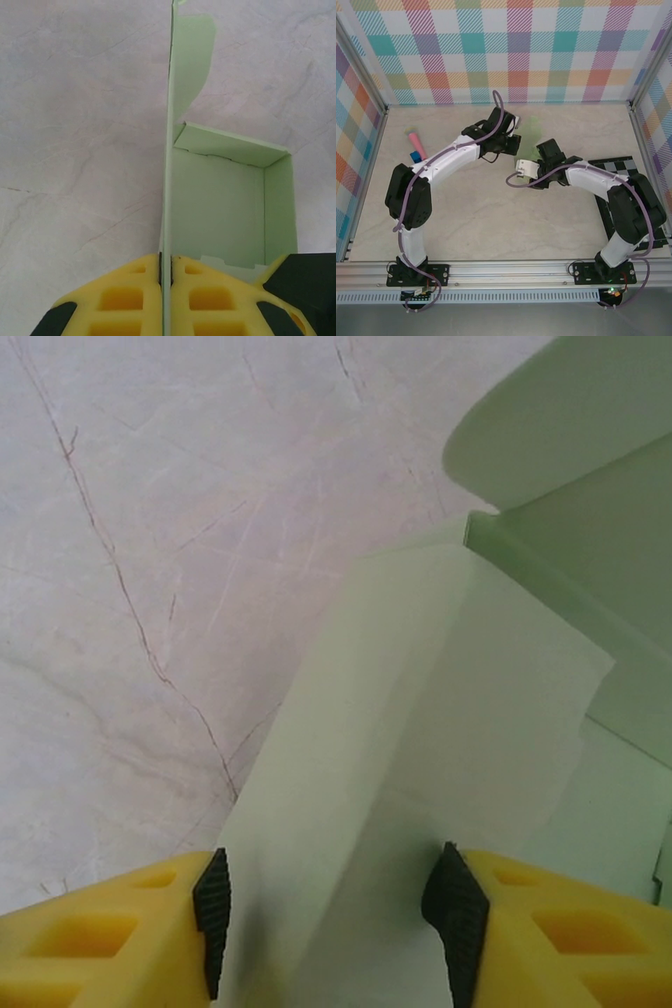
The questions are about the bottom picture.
What depth does the camera see the paper box near x=418, y=714 at? A rough figure will do. 0.09 m.
Based on this photo, what's the distance between point x=485, y=966 and the paper box near x=418, y=714? A rough figure will do. 0.04 m.
From where the camera is, is point x=670, y=592 the more distant one compared to point x=485, y=966? Yes.
Identify the one closer to the camera: point x=421, y=822 or point x=3, y=483. Point x=421, y=822.
Judge whether point x=182, y=921 lies more than 0.028 m away from the camera. Yes.
